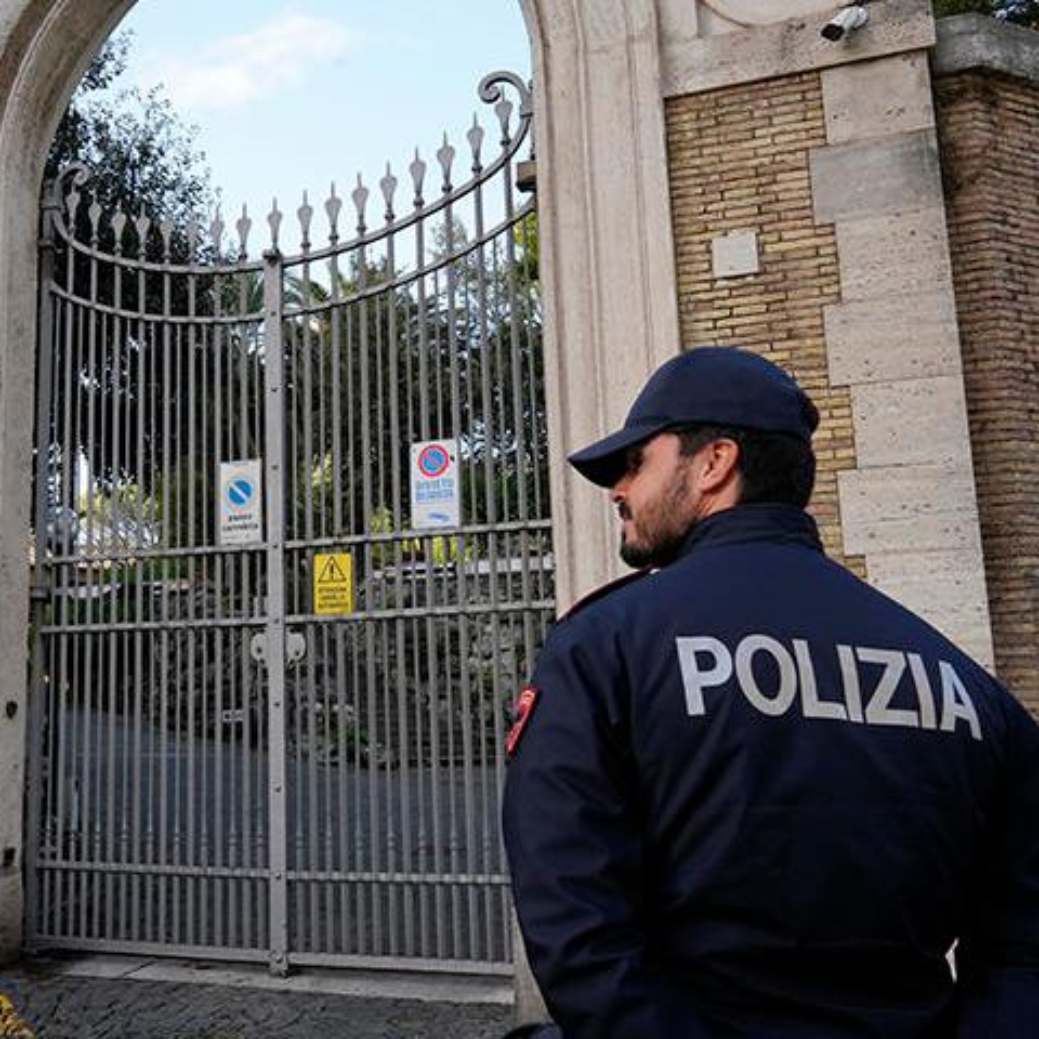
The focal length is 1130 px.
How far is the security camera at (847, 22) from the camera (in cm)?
542.6
